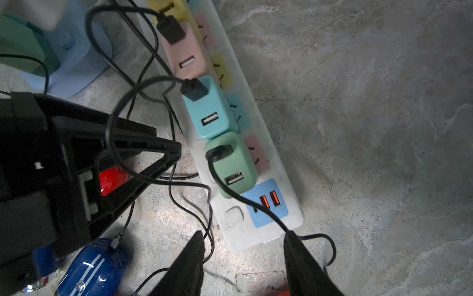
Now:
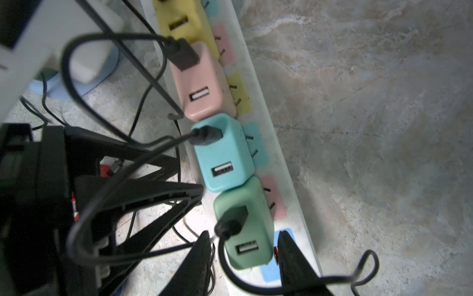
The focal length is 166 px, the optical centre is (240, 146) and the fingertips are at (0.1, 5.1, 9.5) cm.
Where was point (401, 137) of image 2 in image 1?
[360, 97]
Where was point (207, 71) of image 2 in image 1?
[192, 43]
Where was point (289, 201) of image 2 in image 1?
[271, 155]
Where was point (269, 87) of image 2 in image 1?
[248, 67]
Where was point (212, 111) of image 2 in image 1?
[198, 75]
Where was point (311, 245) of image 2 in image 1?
[293, 191]
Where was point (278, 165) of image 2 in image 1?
[259, 126]
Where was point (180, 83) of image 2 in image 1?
[171, 54]
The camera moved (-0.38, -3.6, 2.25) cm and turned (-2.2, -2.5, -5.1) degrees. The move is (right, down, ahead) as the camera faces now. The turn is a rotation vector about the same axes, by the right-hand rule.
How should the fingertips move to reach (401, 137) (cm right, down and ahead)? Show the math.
Same point in image 1: (360, 97)
Lens distortion: small, but non-square pixels can throw off triangulation
Estimated depth ≈ 14.9 cm
Right of the camera = (x - centre x) × depth / focal length = (401 - 240) × 14.9 / 166 = 14.5 cm
Down from the camera = (y - centre y) × depth / focal length = (137 - 146) × 14.9 / 166 = -0.8 cm
Offset = (right, down, depth) - fingertips = (14.5, -0.8, 14.9) - (0.1, 5.1, 9.5) = (14.4, -5.9, 5.4) cm
If I closed now, would that point be between the fingertips? no
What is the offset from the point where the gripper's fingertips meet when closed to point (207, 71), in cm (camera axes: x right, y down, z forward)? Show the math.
Same point in image 1: (192, 43)
Lens distortion: small, but non-square pixels can throw off triangulation
Estimated depth ≈ 9.6 cm
Right of the camera ≈ -1.9 cm
Down from the camera ≈ -4.0 cm
Offset = (right, down, depth) - fingertips = (-1.9, -4.0, 9.6) - (0.1, 5.1, 9.5) = (-2.0, -9.1, 0.1) cm
If I closed now, would that point be between the fingertips? no
